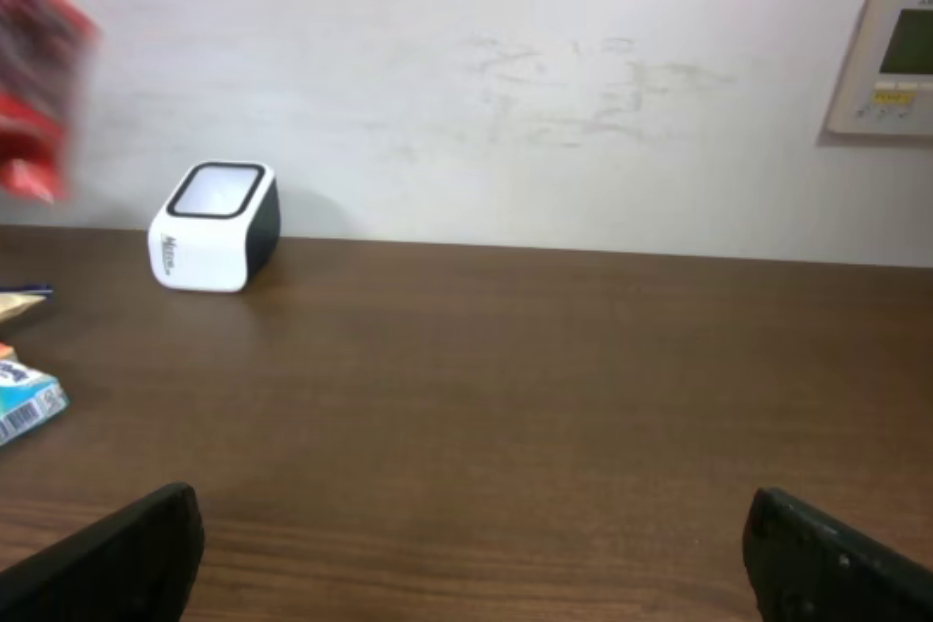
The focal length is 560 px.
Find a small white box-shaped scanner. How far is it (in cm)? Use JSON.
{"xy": [216, 223], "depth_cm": 49.7}
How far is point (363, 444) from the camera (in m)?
0.349
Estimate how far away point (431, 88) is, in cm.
56.3
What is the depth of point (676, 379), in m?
0.419
